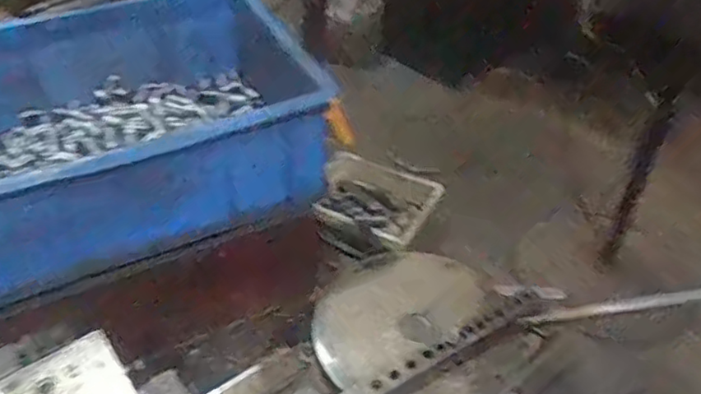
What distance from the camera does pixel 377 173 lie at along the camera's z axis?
951 millimetres

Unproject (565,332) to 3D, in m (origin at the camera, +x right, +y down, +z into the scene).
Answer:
(0.249, 0.158, 0.737)

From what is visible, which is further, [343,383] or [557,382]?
[557,382]

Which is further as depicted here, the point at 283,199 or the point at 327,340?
the point at 283,199

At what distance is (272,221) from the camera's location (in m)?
0.705

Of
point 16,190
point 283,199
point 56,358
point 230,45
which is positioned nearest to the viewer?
point 56,358

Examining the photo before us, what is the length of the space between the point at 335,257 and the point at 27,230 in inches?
15.38

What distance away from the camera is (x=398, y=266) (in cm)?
65.5

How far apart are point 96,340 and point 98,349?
1.1cm

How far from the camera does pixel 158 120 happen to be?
70.9 cm

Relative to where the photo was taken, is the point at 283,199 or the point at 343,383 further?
the point at 283,199

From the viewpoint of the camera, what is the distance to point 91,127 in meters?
0.676

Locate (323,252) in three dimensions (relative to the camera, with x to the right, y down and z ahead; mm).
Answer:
(-37, 74, 843)

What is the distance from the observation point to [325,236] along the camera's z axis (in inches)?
33.65

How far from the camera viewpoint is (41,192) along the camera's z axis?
570 millimetres

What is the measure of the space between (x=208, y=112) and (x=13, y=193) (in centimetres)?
25.7

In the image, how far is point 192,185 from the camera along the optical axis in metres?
0.628

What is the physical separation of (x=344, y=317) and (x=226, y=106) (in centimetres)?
33.5

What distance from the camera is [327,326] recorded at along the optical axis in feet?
1.967

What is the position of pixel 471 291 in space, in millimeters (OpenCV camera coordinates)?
(118, 93, 621)

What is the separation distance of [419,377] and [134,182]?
0.326m

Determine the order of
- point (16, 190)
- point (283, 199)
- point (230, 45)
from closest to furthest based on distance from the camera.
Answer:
point (16, 190), point (283, 199), point (230, 45)

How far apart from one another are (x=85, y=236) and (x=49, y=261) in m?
0.042
